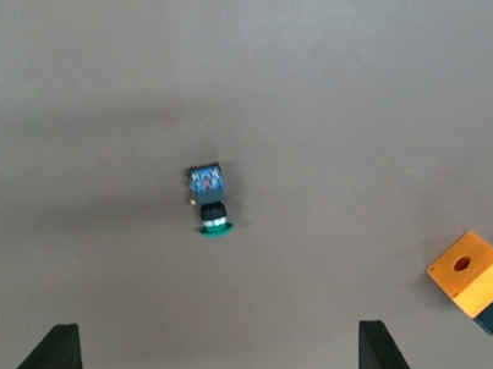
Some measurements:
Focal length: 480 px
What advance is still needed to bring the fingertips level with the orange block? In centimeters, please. ~33.3 centimeters
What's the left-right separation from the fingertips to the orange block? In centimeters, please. right 25.3 centimeters
